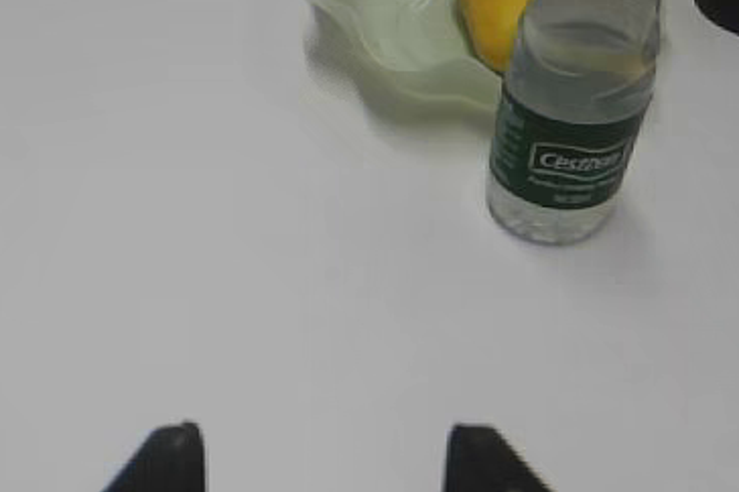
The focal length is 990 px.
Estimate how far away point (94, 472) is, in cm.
38.9
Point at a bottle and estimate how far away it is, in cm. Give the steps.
Pixel: (579, 74)
Edge pixels: (519, 34), (653, 76)
Size in pixels = sqrt((653 - 519)^2 + (76 - 34)^2) = 140 px
Real size: about 5.8 cm
Depth = focal length * real size / size in pixels = 990 * 5.8 / 140 = 41.0 cm
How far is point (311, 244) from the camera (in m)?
0.47
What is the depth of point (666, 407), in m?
0.41
